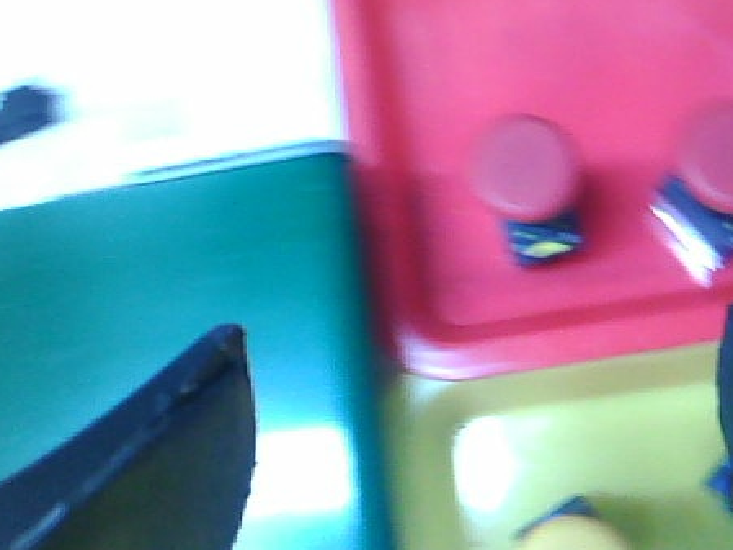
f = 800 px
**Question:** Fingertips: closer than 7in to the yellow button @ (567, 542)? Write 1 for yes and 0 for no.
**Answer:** 1

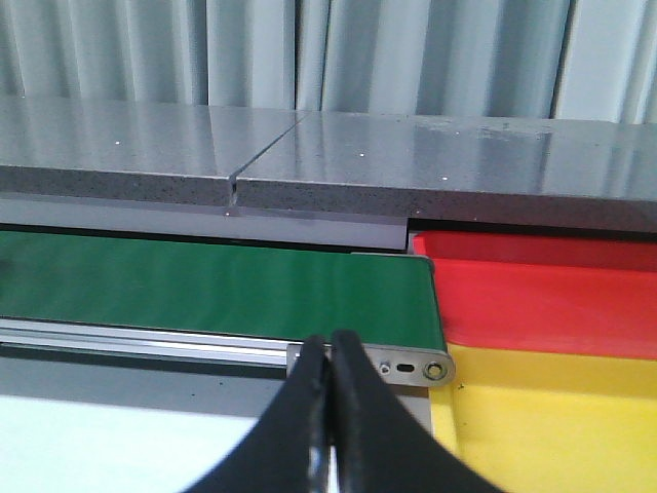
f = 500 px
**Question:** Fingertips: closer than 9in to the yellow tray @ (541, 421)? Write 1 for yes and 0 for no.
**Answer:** 0

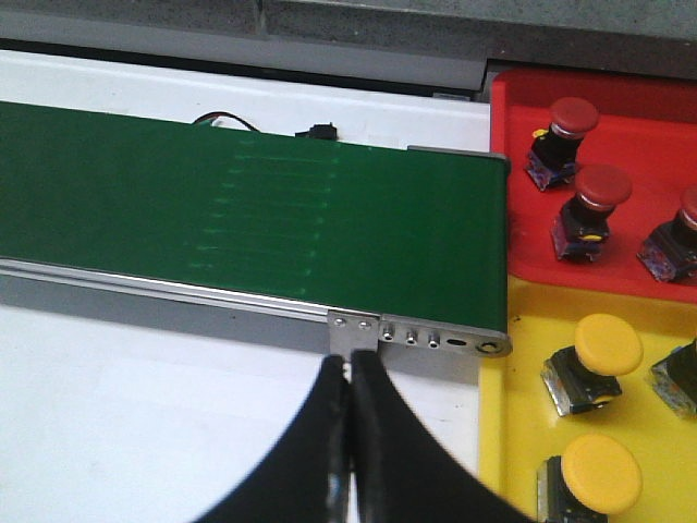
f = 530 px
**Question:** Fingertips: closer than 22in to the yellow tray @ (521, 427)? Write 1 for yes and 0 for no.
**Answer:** 1

